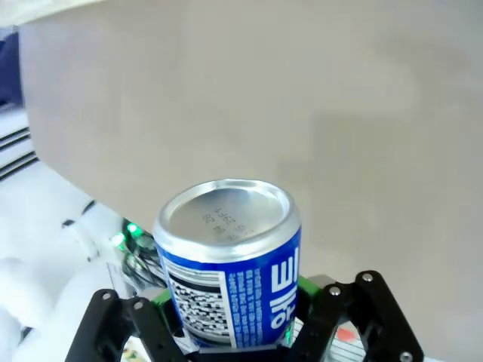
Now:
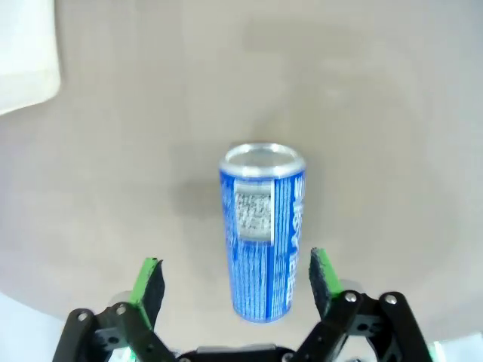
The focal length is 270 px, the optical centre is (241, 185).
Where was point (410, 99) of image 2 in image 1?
[355, 36]
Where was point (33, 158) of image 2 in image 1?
[92, 40]
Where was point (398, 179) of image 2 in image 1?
[337, 104]
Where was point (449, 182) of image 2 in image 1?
[394, 129]
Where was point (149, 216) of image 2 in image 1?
[151, 92]
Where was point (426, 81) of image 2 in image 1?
[374, 23]
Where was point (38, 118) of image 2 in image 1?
[102, 13]
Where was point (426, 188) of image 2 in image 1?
[365, 124]
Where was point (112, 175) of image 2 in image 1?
[136, 57]
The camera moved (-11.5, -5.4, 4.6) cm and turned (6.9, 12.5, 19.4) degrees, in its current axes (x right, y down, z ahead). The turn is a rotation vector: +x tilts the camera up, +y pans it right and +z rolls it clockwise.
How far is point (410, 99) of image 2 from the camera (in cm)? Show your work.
Same point in image 1: (355, 36)
Lens distortion: too large to triangulate
Depth by eye ≈ 16.4 cm
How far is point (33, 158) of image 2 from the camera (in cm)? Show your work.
Same point in image 1: (92, 40)
Lens distortion: too large to triangulate
Depth by eye ≈ 22.4 cm
